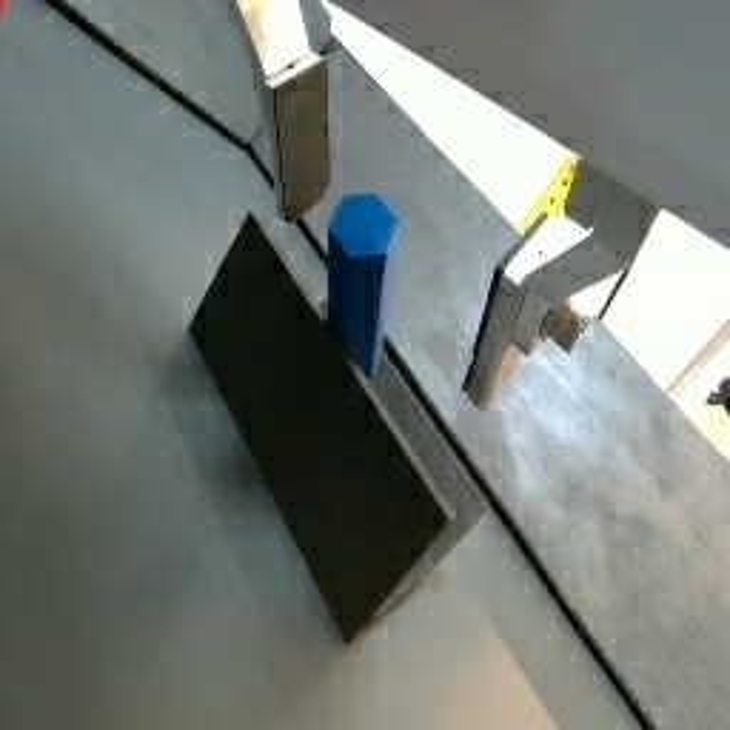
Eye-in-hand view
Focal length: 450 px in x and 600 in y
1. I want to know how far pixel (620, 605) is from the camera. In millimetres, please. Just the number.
323
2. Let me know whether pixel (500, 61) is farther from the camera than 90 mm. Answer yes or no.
no
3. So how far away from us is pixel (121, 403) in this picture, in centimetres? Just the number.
14.0
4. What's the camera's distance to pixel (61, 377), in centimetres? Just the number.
12.9
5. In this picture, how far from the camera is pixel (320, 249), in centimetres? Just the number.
44.8
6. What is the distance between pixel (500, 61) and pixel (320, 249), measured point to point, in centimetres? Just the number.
38.5
